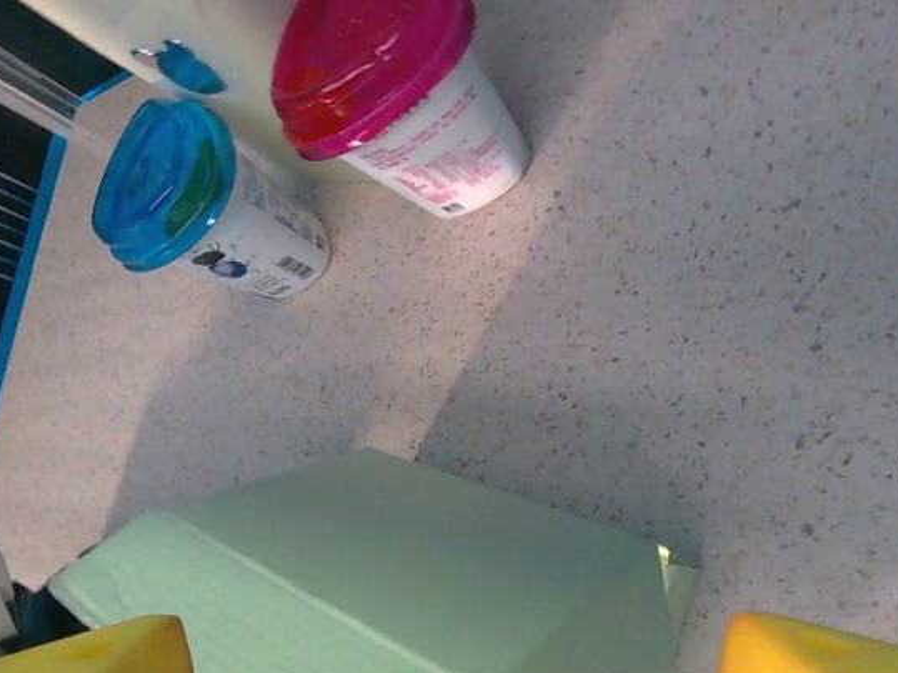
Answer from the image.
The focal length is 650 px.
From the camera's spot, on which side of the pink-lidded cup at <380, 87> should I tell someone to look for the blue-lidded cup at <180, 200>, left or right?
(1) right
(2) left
2

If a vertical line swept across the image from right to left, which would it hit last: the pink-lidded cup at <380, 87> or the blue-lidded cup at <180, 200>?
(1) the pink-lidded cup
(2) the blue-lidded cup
2

